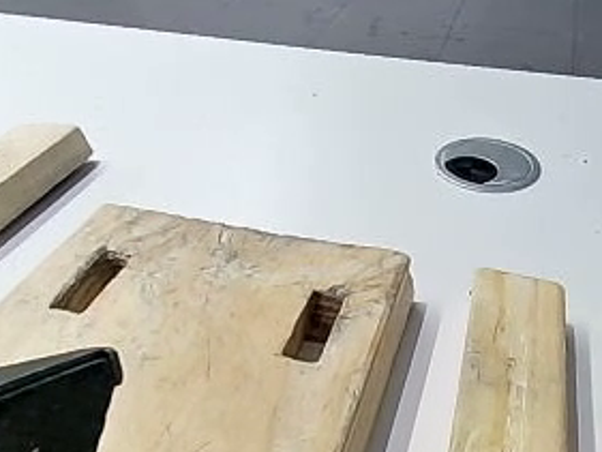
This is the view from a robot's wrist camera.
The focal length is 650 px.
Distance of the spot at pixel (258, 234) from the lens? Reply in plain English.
The distance from the camera to the spot at pixel (258, 234) is 273 millimeters.
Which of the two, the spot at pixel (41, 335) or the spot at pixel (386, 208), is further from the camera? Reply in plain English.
From the camera's viewpoint, the farther of the spot at pixel (41, 335) and the spot at pixel (386, 208) is the spot at pixel (386, 208).
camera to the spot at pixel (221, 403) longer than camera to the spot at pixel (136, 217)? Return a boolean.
False
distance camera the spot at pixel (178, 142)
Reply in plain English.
The distance from the camera to the spot at pixel (178, 142) is 394 millimeters.
